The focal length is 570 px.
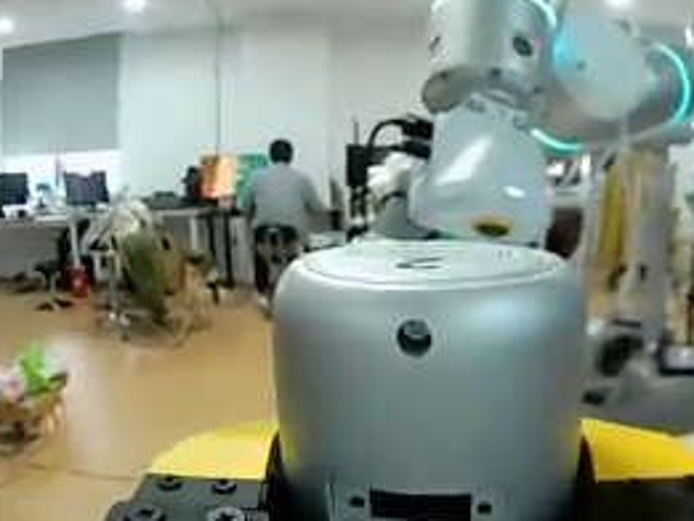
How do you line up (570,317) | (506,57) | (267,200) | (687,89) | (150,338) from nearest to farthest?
1. (570,317)
2. (506,57)
3. (687,89)
4. (150,338)
5. (267,200)

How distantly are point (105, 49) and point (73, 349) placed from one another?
286.8 centimetres

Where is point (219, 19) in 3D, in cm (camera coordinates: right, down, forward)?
(-120.6, -209.5, 463.6)

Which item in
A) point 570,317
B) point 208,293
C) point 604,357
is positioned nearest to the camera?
point 570,317

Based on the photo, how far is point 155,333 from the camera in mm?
3775

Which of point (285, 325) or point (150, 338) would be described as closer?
point (285, 325)

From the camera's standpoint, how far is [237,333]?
3.819m

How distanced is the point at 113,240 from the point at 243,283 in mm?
1394

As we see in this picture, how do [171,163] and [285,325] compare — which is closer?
[285,325]

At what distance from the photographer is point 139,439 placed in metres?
2.242

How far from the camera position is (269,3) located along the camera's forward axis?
4494 millimetres

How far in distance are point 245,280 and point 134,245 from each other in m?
1.448

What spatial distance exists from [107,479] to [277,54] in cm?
385.1

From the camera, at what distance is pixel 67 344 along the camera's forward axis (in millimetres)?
3450

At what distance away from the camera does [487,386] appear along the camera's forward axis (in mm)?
71

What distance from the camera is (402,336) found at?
7.2 cm

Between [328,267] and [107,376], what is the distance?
326.6cm

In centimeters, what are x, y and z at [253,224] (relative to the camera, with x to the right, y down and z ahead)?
(-70.5, -25.8, 422.0)

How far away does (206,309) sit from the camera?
4.420 metres

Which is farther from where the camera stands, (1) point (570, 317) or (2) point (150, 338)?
(2) point (150, 338)

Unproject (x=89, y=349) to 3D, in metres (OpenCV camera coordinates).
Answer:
(-1.684, 0.612, 3.372)

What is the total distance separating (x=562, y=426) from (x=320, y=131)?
488.2cm

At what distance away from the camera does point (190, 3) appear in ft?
14.178
